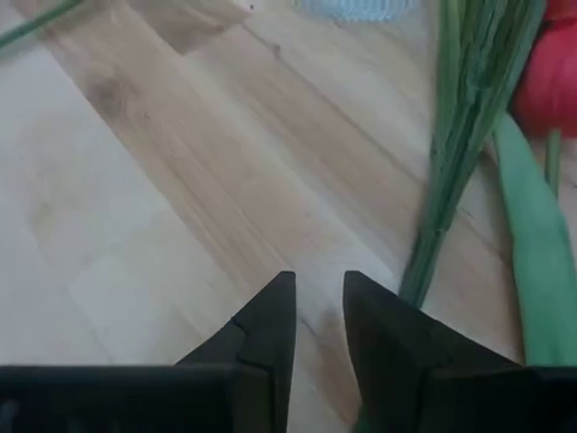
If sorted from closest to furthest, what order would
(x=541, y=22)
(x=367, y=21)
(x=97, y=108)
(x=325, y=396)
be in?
(x=325, y=396), (x=541, y=22), (x=97, y=108), (x=367, y=21)

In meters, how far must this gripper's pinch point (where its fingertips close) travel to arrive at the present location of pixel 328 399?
0.04

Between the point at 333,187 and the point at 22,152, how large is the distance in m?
0.12

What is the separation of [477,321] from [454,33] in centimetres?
11.4

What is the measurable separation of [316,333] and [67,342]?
7.9 cm

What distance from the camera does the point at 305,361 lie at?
0.394ft

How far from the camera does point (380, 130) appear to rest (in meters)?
0.15

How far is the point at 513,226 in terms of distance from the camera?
0.13 meters

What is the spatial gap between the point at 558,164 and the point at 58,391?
161mm

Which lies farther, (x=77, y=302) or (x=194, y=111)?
(x=194, y=111)

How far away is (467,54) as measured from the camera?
15.1 cm

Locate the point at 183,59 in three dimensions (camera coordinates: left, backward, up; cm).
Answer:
(4.6, -17.0, 6.9)

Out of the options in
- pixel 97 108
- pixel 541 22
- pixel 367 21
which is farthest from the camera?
pixel 367 21

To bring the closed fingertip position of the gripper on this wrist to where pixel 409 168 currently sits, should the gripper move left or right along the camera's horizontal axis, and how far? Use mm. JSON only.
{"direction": "right", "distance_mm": 37}

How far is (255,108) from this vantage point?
159 millimetres

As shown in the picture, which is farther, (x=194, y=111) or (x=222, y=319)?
(x=194, y=111)

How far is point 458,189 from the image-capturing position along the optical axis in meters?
0.14

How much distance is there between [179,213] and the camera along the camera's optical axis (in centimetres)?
14.0

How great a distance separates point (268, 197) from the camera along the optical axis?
0.469 ft

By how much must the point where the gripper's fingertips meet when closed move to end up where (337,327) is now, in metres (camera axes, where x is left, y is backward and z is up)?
(-0.007, -0.015, -0.016)

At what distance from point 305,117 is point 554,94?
3.40 inches

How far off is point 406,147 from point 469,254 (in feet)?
0.15

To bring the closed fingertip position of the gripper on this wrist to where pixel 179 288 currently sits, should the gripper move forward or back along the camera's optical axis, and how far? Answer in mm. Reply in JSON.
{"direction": "forward", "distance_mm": 20}

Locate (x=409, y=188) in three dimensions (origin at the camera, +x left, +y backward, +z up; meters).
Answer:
(-0.045, -0.145, 0.010)

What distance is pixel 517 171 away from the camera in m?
0.13

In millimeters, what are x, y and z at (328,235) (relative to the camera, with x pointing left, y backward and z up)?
(-14, -137, -7)

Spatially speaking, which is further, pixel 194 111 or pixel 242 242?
pixel 194 111
